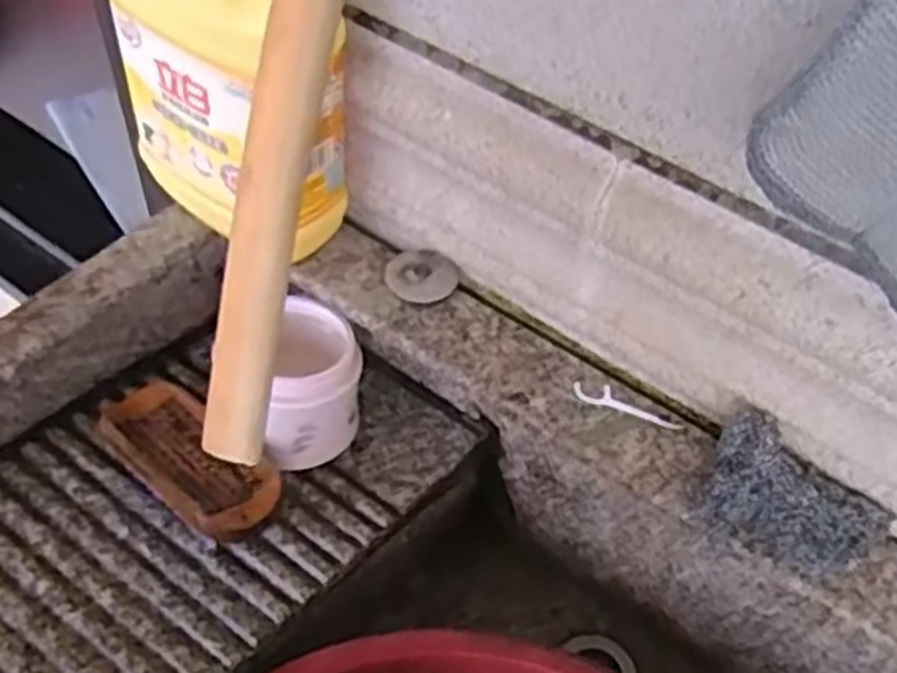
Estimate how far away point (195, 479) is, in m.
0.590
